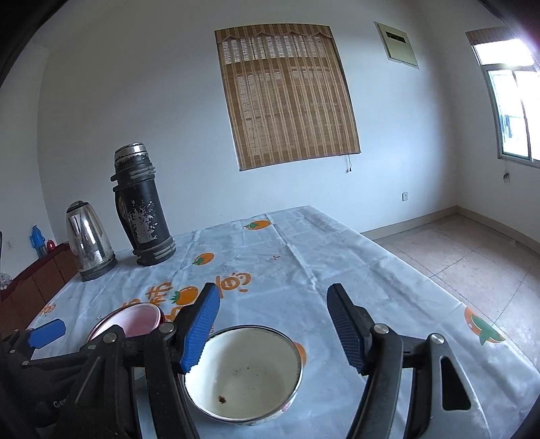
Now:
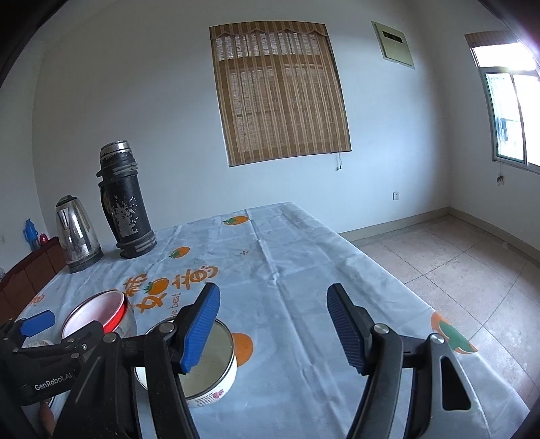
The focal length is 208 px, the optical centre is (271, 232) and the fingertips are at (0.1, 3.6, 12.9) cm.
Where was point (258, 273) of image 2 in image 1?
[294, 278]
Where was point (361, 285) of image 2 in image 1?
[398, 286]
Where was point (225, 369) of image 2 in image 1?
[297, 381]
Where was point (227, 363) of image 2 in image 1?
[297, 375]
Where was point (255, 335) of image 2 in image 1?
[306, 342]
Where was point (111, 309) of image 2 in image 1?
[144, 324]
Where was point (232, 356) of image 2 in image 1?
[300, 367]
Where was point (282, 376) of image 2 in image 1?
[341, 380]
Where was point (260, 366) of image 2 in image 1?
[317, 373]
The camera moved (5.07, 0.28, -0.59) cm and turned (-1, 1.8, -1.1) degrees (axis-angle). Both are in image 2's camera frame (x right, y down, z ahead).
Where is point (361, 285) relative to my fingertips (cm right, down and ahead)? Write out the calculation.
Match in image 1: (398, 286)
Lens distortion: too large to triangulate
Depth by eye ≈ 27.9 cm
Right of the camera ≈ 13.2 cm
Down from the camera ≈ 7.8 cm
From the fingertips = (right, down, depth) - fingertips = (13.2, 7.8, 27.9) - (0.1, 3.6, 12.9) = (13.1, 4.2, 15.0) cm
Between the fingers? no
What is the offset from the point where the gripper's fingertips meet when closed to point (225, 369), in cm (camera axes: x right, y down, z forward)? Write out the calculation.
Match in image 1: (297, 381)
Lens distortion: too large to triangulate
Depth by eye ≈ 13.8 cm
Right of the camera ≈ -3.7 cm
Down from the camera ≈ 11.0 cm
From the fingertips = (right, down, depth) - fingertips = (-3.7, 11.0, 13.8) - (0.1, 3.6, 12.9) = (-3.8, 7.4, 0.9) cm
Between the fingers? no
